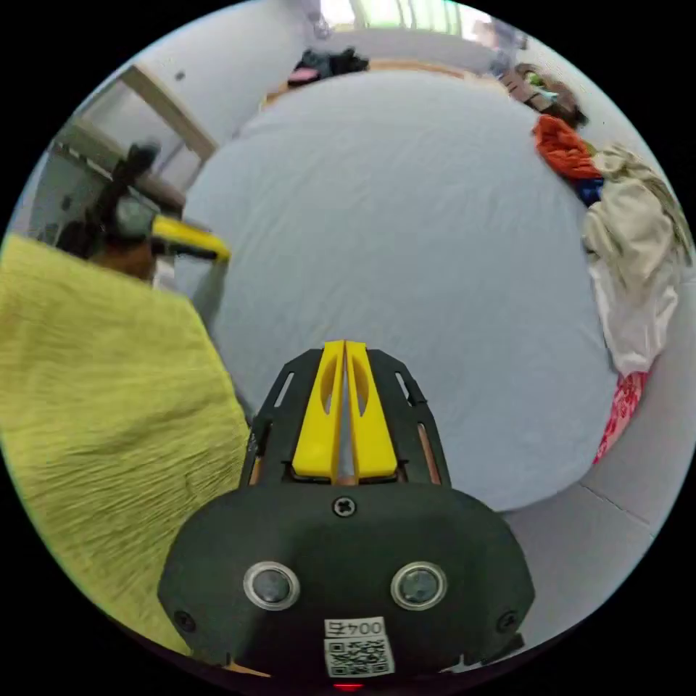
how far apart the spot at pixel (441,381) and the spot at pixel (451,266)
[a] 6.1 in [b] 2.2 in [c] 3.6 in
a
does the camera sit more than 3.8 in from the spot at pixel (478,375)
[a] No [b] Yes
b
Tell me how far into the scene the spot at pixel (441,381) sits, measured from the camera.
[a] 6.3 in [b] 9.3 in
b
What depth does the camera see the spot at pixel (499,263) at?
[a] 18.8 in [b] 13.1 in [c] 9.1 in
c
depth of the spot at pixel (451,266)
[a] 9.3 in [b] 5.9 in
a
How far apart are the spot at pixel (340,311) and the spot at pixel (499,263) in real space, point to point?
[a] 35.9 in [b] 23.3 in [c] 9.8 in [d] 15.1 in
c
